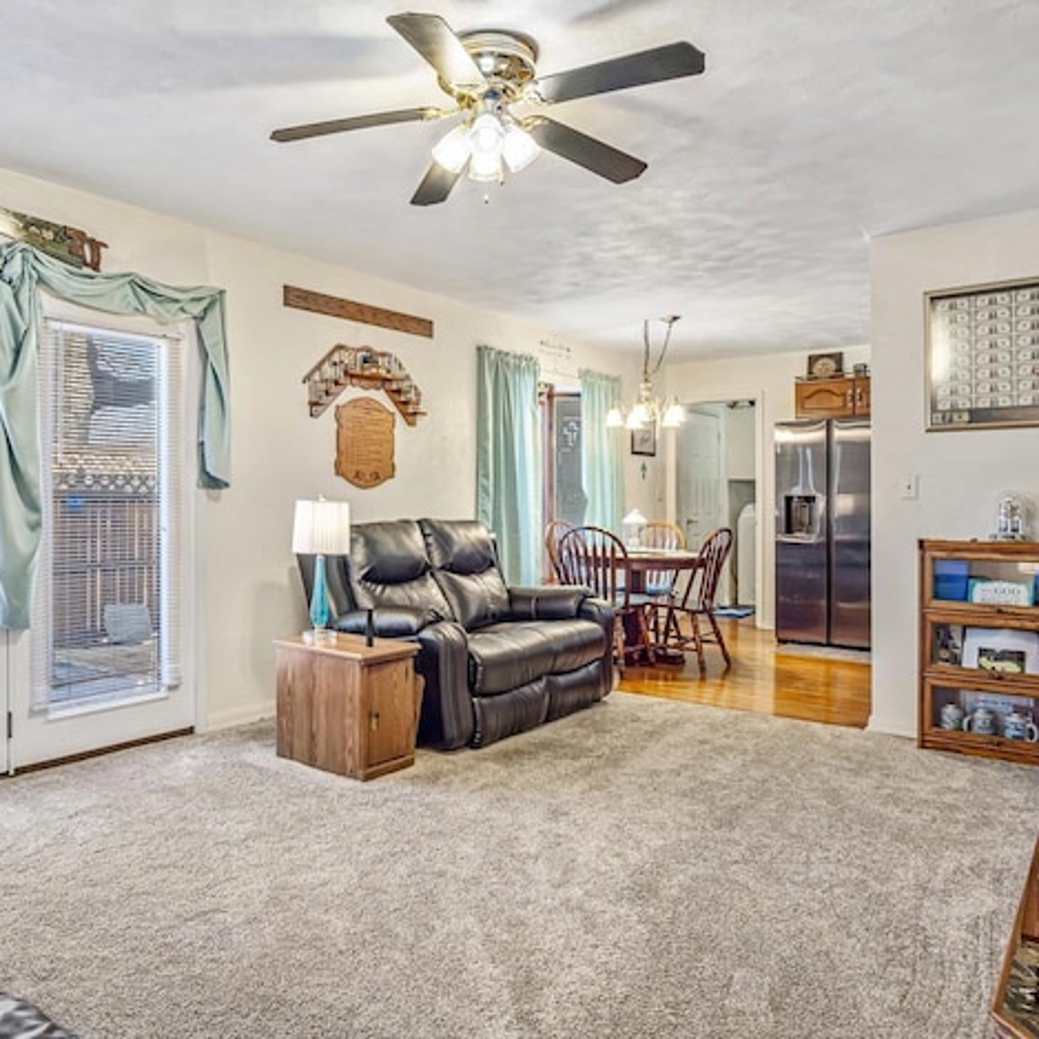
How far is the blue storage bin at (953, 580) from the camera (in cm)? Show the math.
Endpoints: (951, 559), (951, 601)
Actual size ≈ 18.9 cm
Size in pixels = 601 - 559 = 42 px
Focal length ≈ 870 px
Depth = focal length × actual size / size in pixels = 870 × 18.9 / 42 = 391.5 cm
